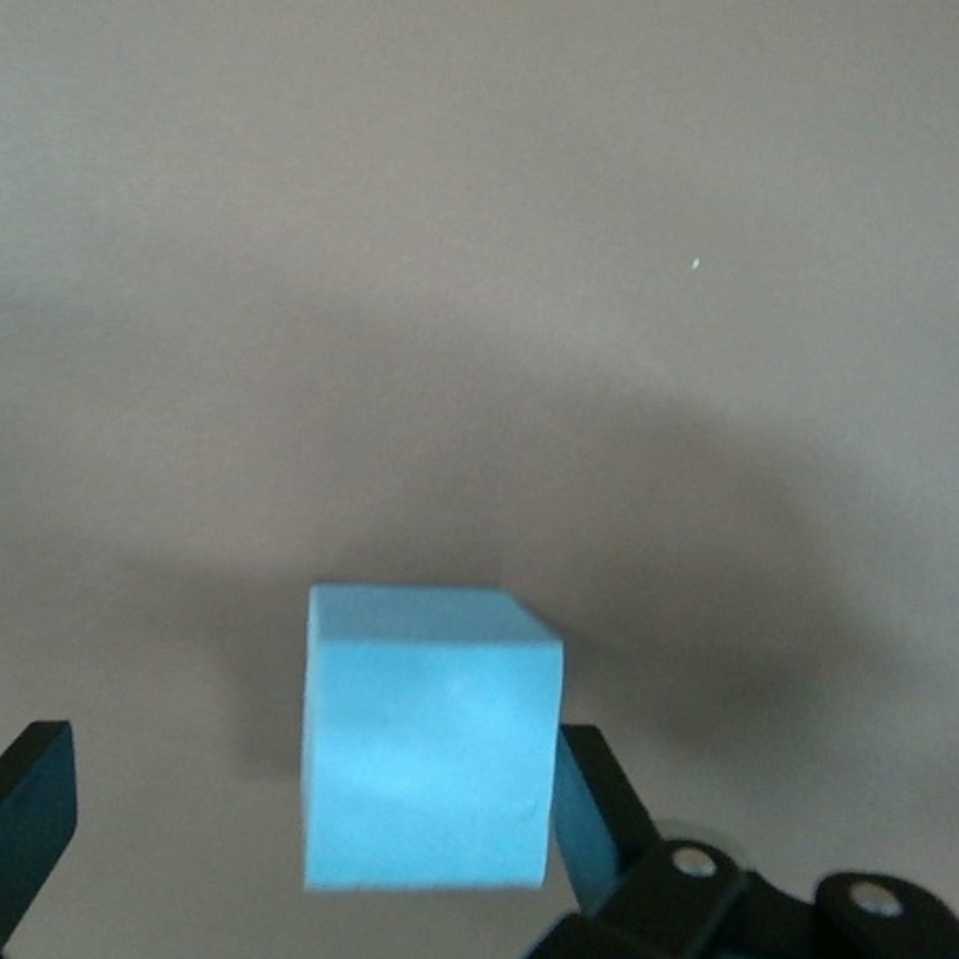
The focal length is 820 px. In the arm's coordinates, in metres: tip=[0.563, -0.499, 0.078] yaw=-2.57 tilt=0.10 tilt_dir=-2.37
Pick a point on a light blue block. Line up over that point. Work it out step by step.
Light blue block: at (431, 715)
Going straight down, the gripper lands at: (310, 726)
Gap right in the picture ≈ 0.028 m
Gap up in the picture ≈ 0.001 m
Picture right, in the arm's axes = (cos(yaw), sin(yaw)) = (cos(-2.57), sin(-2.57)) = (-0.841, -0.541)
Picture up, in the arm's axes = (-sin(yaw), cos(yaw)) = (0.541, -0.841)
Move = gap right × picture right + gap up × picture up = 0.028 × (-0.841, -0.541) + 0.001 × (0.541, -0.841) = (-0.023, -0.016) m
Goal = tip + move = (0.563, -0.499) + (-0.023, -0.016) = (0.540, -0.515) m
Length of the move = √((-0.023)² + (-0.016)²) = 0.028 m
Lined up before moving (within 0.02 m)? 0.028 ≥ 0.02, so no
